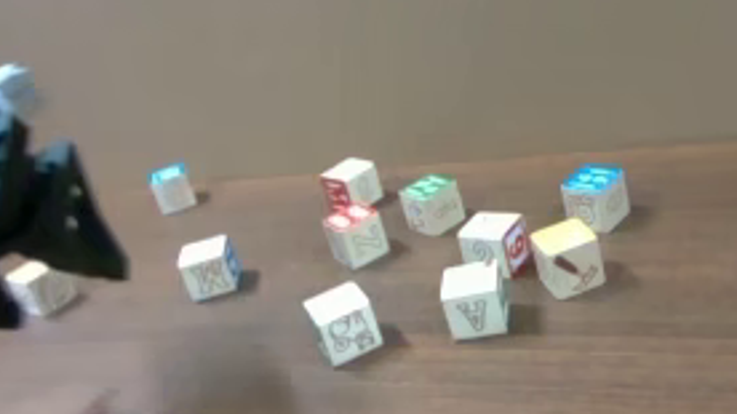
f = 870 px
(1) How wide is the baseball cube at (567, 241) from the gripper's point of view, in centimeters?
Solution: 3.6
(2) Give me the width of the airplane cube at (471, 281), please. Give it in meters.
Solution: 0.035
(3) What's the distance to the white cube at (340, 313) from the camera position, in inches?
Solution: 18.0
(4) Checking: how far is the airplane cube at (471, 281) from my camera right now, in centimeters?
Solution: 45.6
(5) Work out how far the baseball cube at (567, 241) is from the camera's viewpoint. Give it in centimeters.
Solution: 47.4
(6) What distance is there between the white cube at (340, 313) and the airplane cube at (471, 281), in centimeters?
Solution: 7.1
